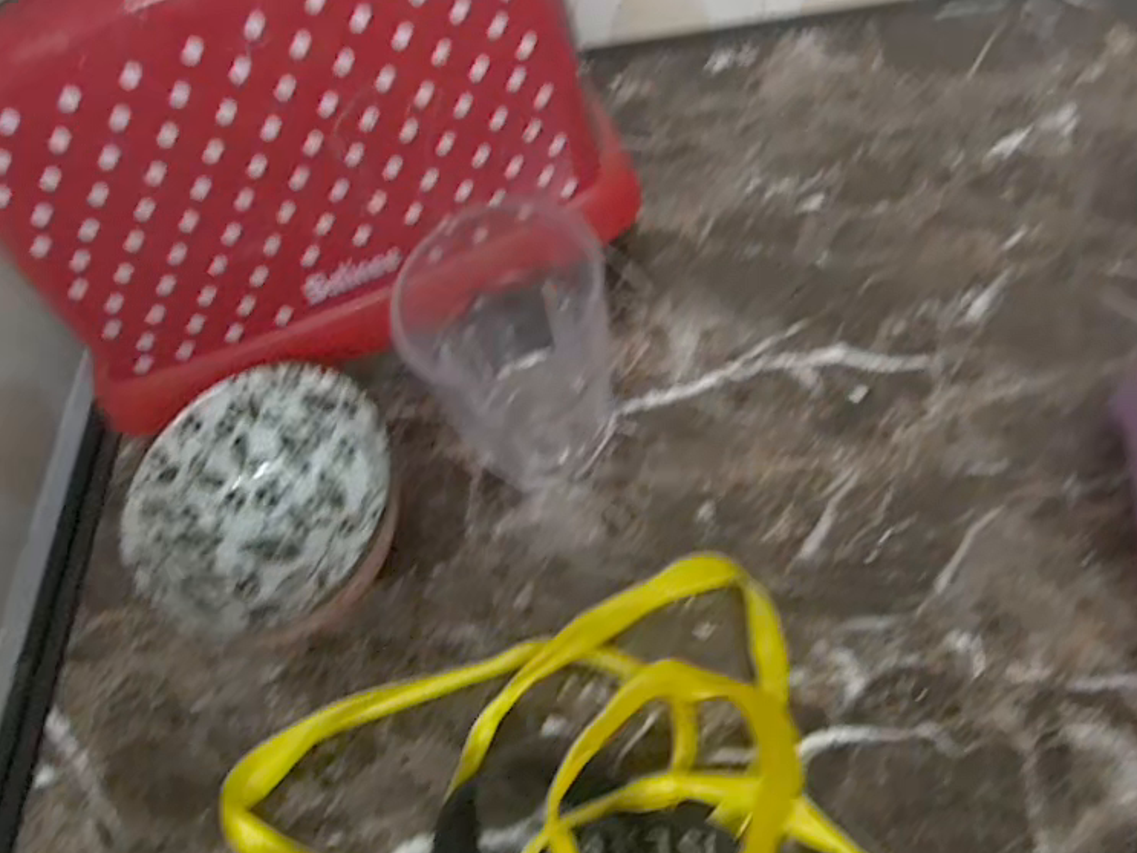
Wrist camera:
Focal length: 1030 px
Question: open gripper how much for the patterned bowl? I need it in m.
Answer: approx. 0.110 metres

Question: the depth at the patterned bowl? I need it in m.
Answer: approx. 0.458 metres

